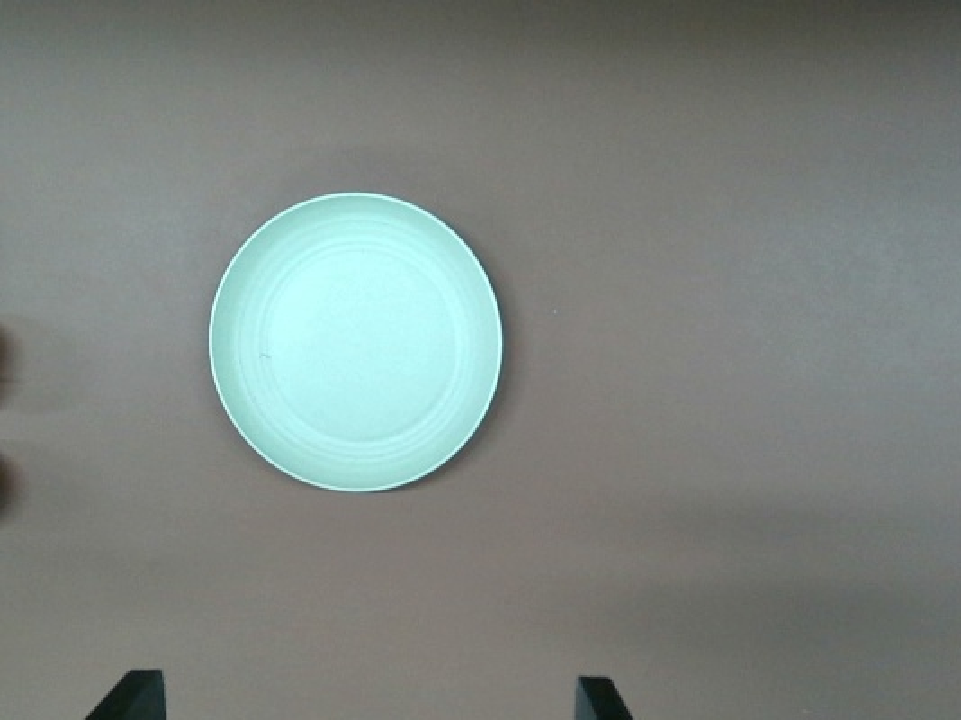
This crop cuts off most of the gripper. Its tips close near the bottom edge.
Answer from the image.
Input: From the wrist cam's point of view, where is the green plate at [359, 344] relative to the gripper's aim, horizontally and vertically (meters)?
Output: left: 0.03, up: 0.09
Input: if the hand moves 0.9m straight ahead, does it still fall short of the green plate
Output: no
